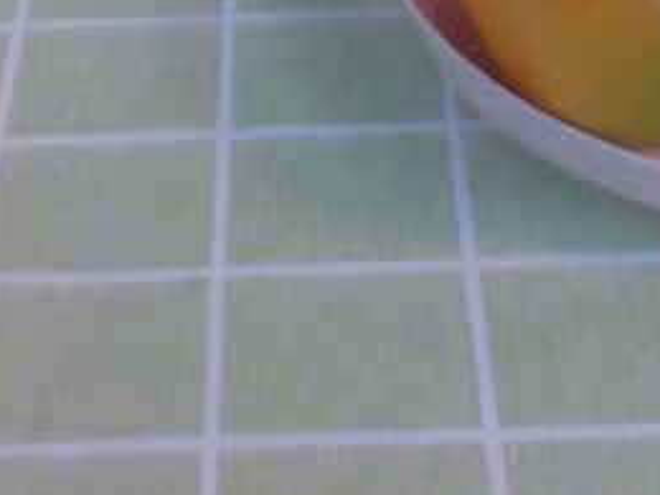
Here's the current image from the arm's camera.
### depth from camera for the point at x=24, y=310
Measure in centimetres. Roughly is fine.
Along the camera's viewing axis, the point at x=24, y=310 is 29 cm out.

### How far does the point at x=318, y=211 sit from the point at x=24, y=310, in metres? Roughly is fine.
Going straight from the point at x=24, y=310 to the point at x=318, y=211 covers 0.06 m.

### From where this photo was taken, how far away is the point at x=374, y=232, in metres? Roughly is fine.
Seen from the camera, the point at x=374, y=232 lies at a depth of 0.30 m.

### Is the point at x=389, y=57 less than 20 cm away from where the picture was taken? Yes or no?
No

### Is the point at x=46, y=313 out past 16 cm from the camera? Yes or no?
Yes

